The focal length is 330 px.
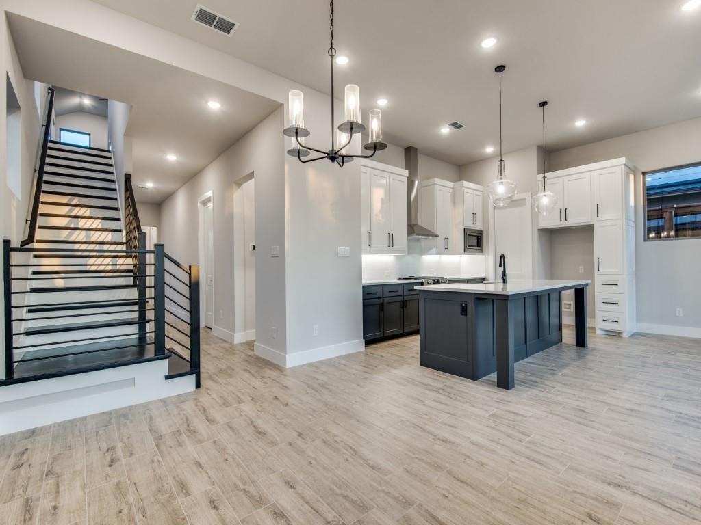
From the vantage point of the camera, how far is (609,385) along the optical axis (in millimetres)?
3174

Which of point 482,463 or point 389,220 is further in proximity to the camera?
point 389,220

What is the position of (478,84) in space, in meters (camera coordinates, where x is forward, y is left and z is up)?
(4.14, -1.60, 2.22)

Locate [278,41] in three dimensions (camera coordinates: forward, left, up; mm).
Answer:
(3295, 710, 2197)

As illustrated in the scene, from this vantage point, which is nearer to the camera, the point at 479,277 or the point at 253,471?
the point at 253,471

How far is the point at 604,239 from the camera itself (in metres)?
5.44

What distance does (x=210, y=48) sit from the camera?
339 centimetres

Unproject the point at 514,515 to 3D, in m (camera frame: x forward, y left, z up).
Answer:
(1.55, -0.77, -1.18)

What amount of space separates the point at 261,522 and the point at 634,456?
219 centimetres

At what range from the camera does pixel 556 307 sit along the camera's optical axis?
4.76m

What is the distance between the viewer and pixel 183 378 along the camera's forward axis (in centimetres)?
312

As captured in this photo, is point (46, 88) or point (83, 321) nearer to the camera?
point (83, 321)

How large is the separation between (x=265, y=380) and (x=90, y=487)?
1.74 meters

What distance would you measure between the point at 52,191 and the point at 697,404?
8.41m

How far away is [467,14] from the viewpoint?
2.97 metres

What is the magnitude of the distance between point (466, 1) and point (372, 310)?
3.61m

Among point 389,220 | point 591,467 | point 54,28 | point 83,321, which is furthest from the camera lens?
point 389,220

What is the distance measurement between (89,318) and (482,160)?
24.1 ft

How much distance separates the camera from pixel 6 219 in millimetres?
2539

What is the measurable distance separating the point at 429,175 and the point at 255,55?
4239mm

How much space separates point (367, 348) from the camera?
15.4 ft

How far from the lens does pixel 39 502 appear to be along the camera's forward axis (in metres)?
1.69

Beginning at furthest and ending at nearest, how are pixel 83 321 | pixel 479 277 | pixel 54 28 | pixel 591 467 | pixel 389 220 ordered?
pixel 479 277 > pixel 389 220 > pixel 83 321 > pixel 54 28 > pixel 591 467
